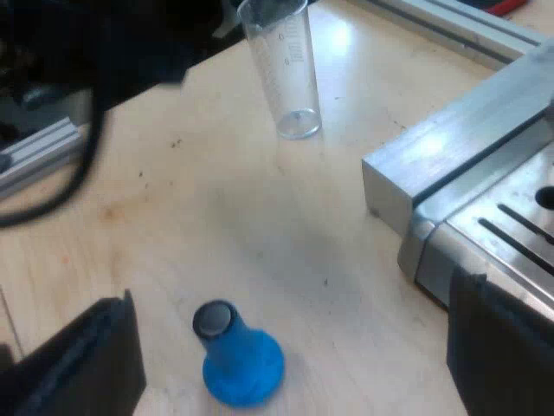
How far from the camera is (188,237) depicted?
1.354 ft

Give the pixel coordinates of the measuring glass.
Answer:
(284, 74)

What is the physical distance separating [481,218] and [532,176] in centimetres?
4.4

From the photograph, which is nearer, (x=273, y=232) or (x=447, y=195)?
(x=447, y=195)

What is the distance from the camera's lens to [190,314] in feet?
1.204

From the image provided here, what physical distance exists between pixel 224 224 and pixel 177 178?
0.075 meters

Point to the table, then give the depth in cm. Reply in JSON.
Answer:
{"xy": [339, 36], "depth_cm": 55.2}

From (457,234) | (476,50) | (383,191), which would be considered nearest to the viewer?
(457,234)

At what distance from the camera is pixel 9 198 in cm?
48.5

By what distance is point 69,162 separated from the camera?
1.645ft

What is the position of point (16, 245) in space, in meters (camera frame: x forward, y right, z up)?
(0.444, -0.224, -0.024)

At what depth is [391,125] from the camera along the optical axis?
0.450 metres

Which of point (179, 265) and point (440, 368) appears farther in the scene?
point (179, 265)

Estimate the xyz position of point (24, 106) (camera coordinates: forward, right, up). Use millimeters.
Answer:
(1056, -514, 220)

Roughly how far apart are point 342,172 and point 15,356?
275 mm

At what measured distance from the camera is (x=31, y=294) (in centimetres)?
40.7

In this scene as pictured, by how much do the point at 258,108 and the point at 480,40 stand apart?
205 mm

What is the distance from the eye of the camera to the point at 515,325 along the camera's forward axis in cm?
8.5

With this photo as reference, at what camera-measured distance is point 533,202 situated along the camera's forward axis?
0.303m
